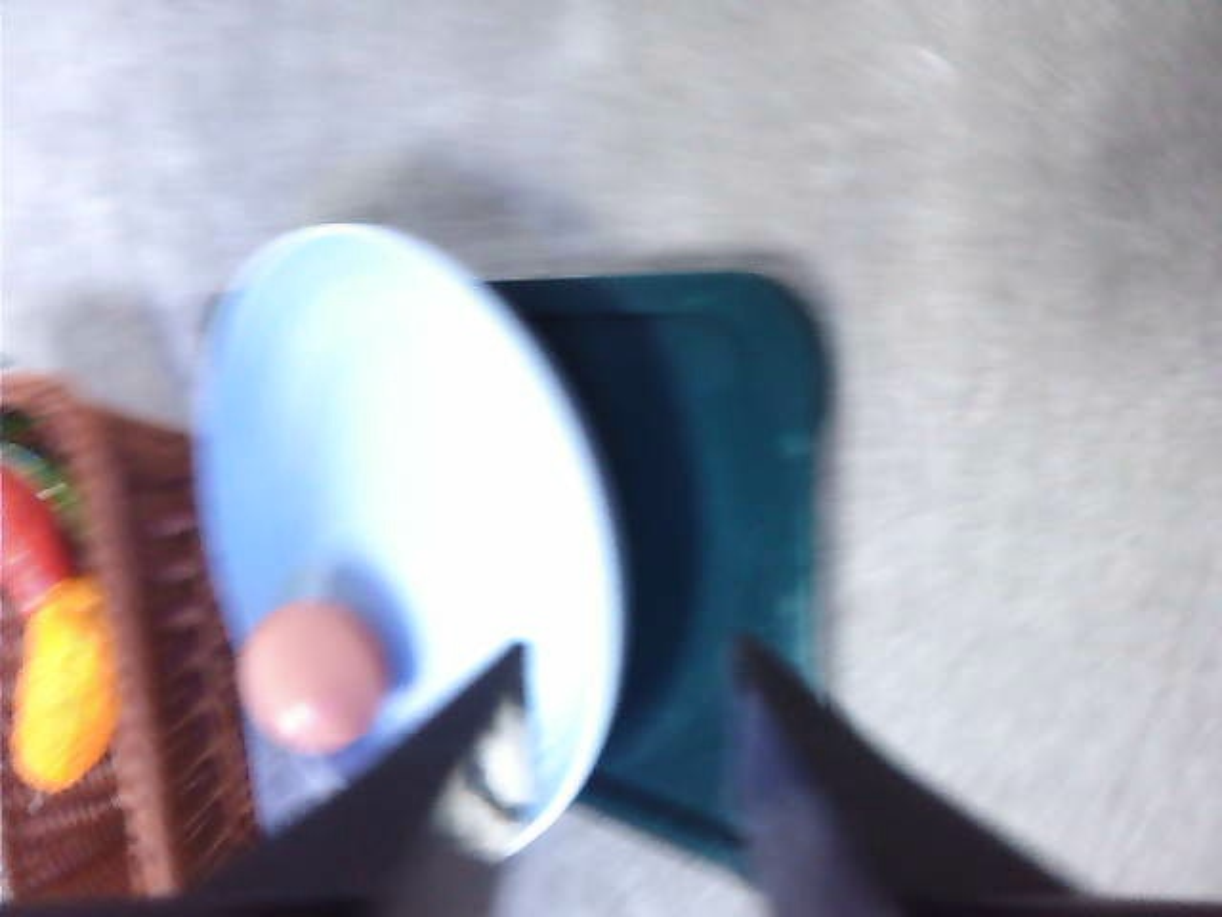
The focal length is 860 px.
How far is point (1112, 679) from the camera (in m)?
0.17
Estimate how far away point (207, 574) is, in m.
0.38
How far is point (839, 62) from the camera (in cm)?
18.4
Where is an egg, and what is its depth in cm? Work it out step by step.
Location: (312, 663)
Edge pixels: (259, 622), (366, 729)
Apparent span = sqrt((366 - 259)^2 + (729 - 622)^2) = 151 px
Actual span: about 5.1 cm
Depth = focal length * actual span / apparent span = 860 * 5.1 / 151 = 29.0 cm
